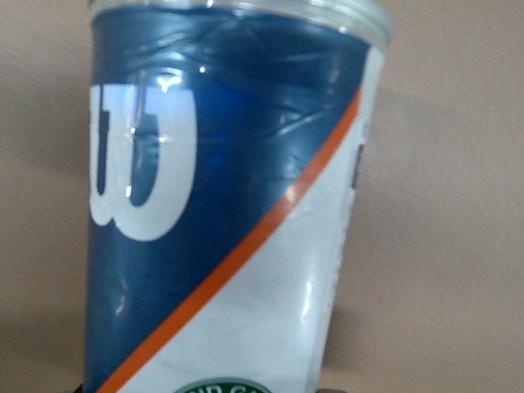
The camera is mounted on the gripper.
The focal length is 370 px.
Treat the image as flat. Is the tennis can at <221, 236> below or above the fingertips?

above

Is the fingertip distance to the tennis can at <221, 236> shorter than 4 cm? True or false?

false

